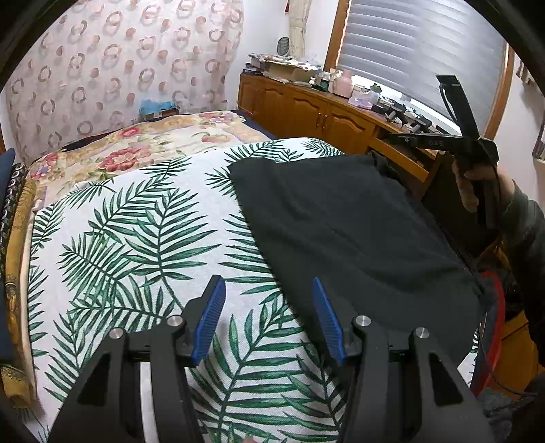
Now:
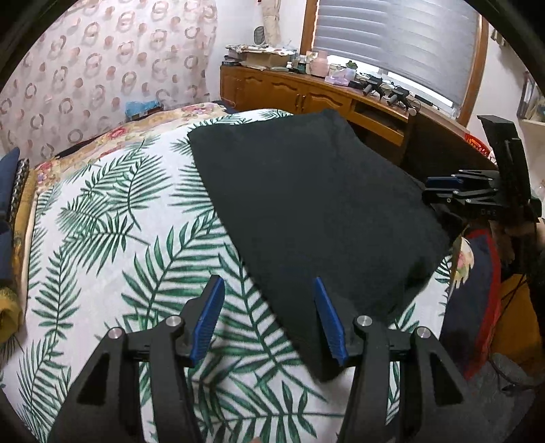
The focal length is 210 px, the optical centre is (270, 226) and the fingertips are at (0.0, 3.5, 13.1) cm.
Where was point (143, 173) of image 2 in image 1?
[175, 218]
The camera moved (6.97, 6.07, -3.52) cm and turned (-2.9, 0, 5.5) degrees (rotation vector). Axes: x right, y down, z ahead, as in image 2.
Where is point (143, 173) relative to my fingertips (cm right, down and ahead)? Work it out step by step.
In image 1: (175, 218)
Lens distortion: too large to triangulate
Estimated depth: about 23.5 cm
Right of the camera: about -16.7 cm
Down from the camera: about -7.0 cm
Offset = (right, down, depth) - fingertips = (-16.7, -7.0, 23.5) - (0.0, 3.5, 13.1) = (-16.7, -10.5, 10.4) cm
Would closing now pinch that exact spot? no
